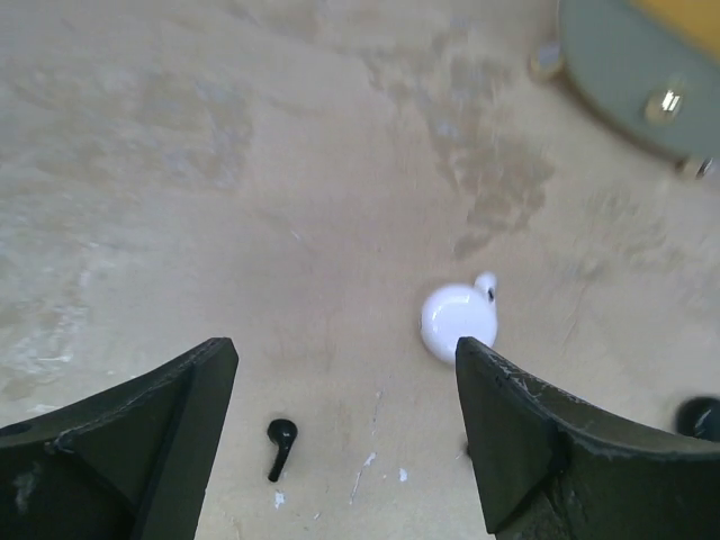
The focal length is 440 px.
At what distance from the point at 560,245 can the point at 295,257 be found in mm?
192

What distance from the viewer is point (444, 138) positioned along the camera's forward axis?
1.045ft

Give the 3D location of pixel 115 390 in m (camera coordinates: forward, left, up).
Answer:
(0.094, 0.055, -0.025)

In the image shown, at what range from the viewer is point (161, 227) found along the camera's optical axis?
10.11 inches

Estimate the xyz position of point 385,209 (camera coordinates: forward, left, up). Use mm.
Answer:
(293, -13, 43)

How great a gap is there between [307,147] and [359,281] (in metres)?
0.097

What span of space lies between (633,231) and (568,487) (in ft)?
1.086

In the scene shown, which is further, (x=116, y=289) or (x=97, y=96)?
(x=97, y=96)

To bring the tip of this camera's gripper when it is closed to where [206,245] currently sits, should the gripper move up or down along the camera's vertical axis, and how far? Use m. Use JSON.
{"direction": "up", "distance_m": 0.042}

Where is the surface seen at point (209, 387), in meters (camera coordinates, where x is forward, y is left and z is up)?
(0.123, 0.044, -0.032)

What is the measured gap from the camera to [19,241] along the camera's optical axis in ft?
0.779

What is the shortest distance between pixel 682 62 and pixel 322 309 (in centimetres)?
27.6

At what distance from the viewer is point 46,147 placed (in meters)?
0.253

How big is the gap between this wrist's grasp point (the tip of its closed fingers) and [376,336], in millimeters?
124

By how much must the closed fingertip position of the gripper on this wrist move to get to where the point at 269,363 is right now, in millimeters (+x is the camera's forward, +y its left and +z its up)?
(104, 47, -27)

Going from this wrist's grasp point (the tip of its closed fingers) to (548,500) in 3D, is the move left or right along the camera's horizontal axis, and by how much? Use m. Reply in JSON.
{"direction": "right", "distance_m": 0.039}

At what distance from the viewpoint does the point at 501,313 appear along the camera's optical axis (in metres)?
0.294

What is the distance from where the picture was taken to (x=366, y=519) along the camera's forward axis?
9.58 inches

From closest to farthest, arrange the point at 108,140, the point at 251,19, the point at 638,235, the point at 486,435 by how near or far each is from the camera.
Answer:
the point at 486,435, the point at 108,140, the point at 251,19, the point at 638,235

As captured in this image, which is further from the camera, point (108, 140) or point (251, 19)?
point (251, 19)

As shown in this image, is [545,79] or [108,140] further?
[545,79]

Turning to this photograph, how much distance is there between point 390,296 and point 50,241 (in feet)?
0.651

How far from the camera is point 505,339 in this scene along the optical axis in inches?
11.42

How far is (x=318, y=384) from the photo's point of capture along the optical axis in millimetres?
255

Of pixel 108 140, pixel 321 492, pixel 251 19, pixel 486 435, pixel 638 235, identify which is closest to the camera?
pixel 486 435

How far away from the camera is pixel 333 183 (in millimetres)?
289

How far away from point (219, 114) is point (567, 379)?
0.290 m
